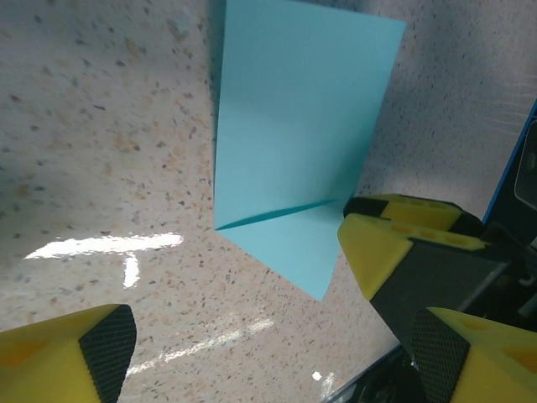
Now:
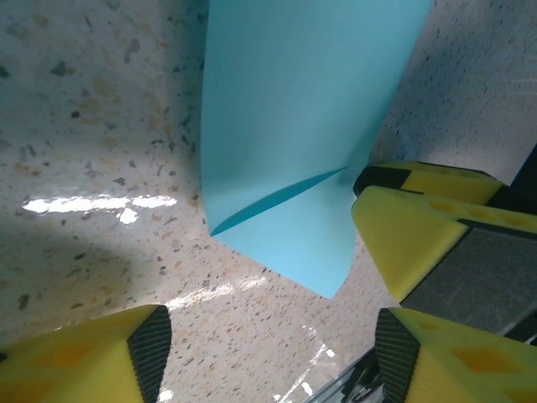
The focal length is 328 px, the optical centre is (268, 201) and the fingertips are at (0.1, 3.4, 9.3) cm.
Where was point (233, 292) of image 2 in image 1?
[246, 287]
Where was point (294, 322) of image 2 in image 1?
[294, 322]
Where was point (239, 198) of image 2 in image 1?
[244, 209]
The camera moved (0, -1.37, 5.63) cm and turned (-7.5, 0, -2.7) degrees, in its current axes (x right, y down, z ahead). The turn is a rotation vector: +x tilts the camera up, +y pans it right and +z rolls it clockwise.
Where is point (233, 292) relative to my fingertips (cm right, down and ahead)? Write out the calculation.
Same point in image 1: (246, 287)
Lens distortion: small
Without the rotation = (246, 287) rotated by (7.5, 0, 2.7) degrees = (244, 241)
Shift in y = 241 - 292 = -51 px
Pixels from centre = 241 - 201 = 40 px
Depth = (focal length * move down - pixels from centre * move ahead) / shift = (328 * (-1.37) - 40 * 5.63) / (-51) = (-449.36 - 225.2) / (-51) = -674.56 / (-51) = 13.2 cm
Right of the camera = (x - centre x) * depth / focal length = (233 - 268) * 13.2 / 328 = -1.4 cm
Down from the camera = (y - centre y) * depth / focal length = (292 - 201) * 13.2 / 328 = 3.7 cm
From the fingertips = (right, down, depth) - fingertips = (-1.4, 3.7, 13.2) - (0.1, 3.4, 9.3) = (-1.5, 0.3, 3.9) cm
Between the fingers? no
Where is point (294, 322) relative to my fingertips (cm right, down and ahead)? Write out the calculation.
Same point in image 1: (294, 322)
Lens distortion: small
Without the rotation = (294, 322) rotated by (7.5, 0, 2.7) degrees = (288, 276)
Shift in y = 276 - 322 = -46 px
Pixels from centre = 276 - 201 = 75 px
Depth = (focal length * move down - pixels from centre * move ahead) / shift = (328 * (-1.37) - 75 * 5.63) / (-46) = (-449.36 - 422.25) / (-46) = -871.61 / (-46) = 18.9 cm
Right of the camera = (x - centre x) * depth / focal length = (294 - 268) * 18.9 / 328 = 1.5 cm
Down from the camera = (y - centre y) * depth / focal length = (322 - 201) * 18.9 / 328 = 7.0 cm
From the fingertips = (right, down, depth) - fingertips = (1.5, 7.0, 18.9) - (0.1, 3.4, 9.3) = (1.4, 3.6, 9.6) cm
Between the fingers? no
